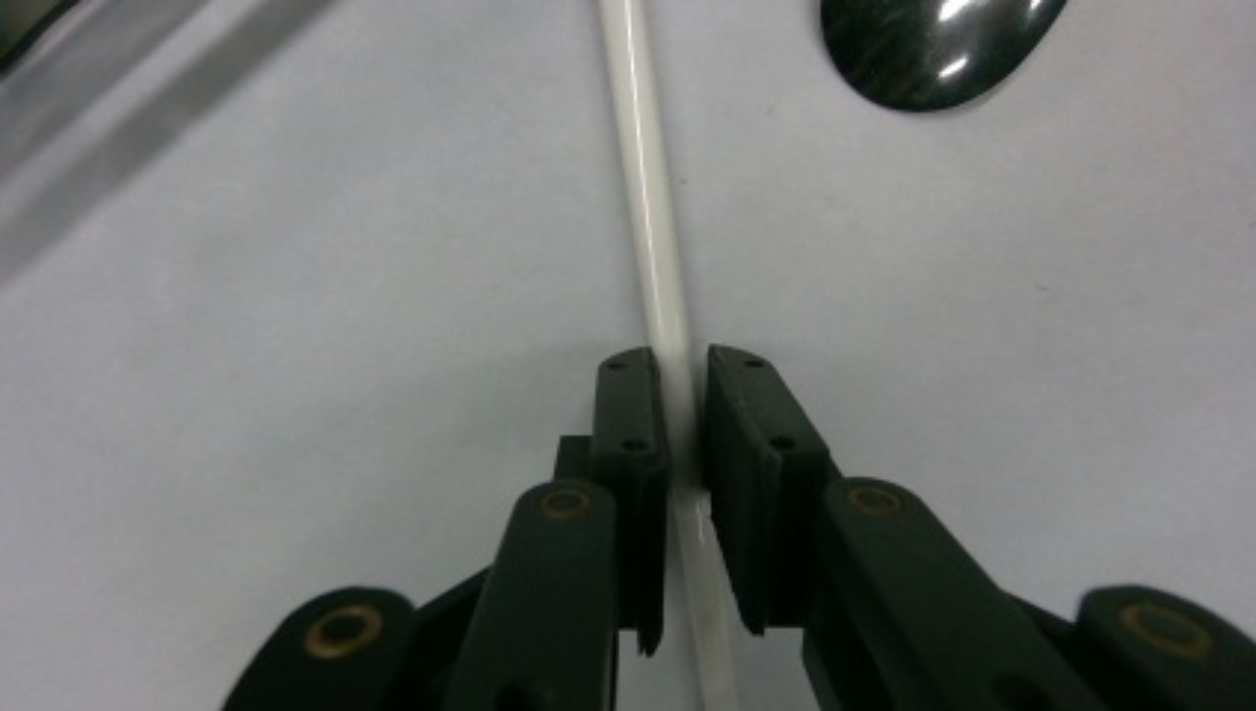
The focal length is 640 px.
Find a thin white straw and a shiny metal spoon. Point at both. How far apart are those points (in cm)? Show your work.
Thin white straw: at (626, 37), depth ≈ 10.5 cm
Shiny metal spoon: at (922, 51), depth ≈ 10.3 cm
Difference in the image plane ≈ 4.8 cm
Depth difference = 10.5 - 10.3 = 0.2 cm
Straight-line distance = √(difference in the image plane² + depth difference²) = √(4.8² + 0.2²) = 4.8 cm
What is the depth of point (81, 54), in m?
0.105
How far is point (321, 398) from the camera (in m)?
0.109
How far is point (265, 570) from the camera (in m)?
0.111
